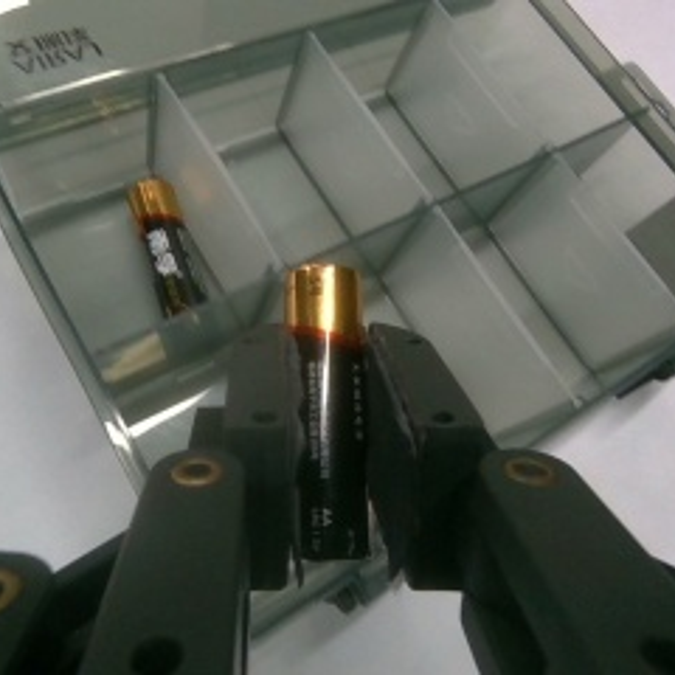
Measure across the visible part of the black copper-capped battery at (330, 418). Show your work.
Physical span ≈ 4.5 cm
Edges: (320, 264), (340, 559)
Apparent span = √((340 - 320)² + (559 - 264)²) = 296 px
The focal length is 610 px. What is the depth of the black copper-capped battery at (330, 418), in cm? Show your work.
Depth = focal length × physical span / apparent span = 610 × 4.5 / 296 = 9.3 cm
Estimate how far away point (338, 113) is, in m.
0.177
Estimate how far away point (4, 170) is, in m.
0.182
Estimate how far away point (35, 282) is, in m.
0.133
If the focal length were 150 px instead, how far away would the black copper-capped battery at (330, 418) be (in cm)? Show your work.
Depth = focal length × physical span / apparent span = 150 × 4.5 / 296 = 2.3 cm
